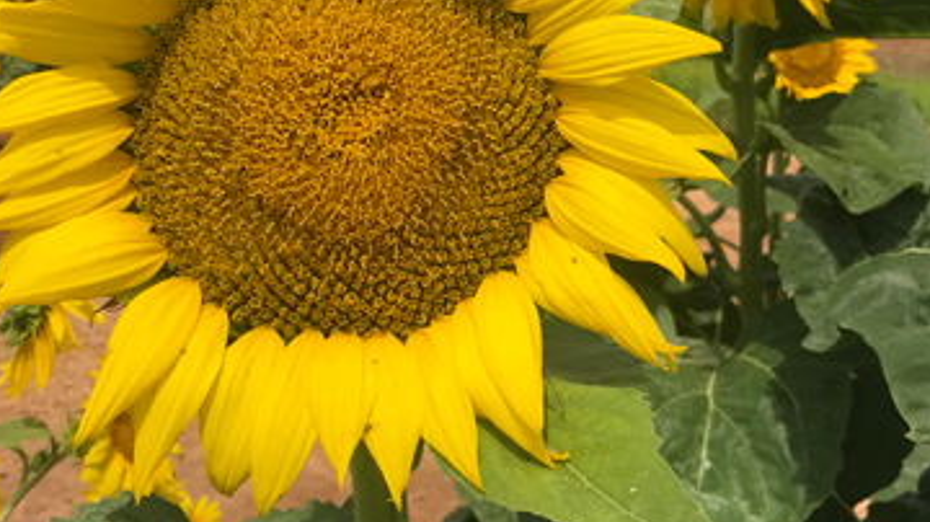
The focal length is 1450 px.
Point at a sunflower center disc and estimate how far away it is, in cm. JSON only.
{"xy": [344, 138], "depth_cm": 43.4}
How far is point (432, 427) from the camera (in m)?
0.411
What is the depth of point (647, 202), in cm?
43.4
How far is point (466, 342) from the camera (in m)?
0.426
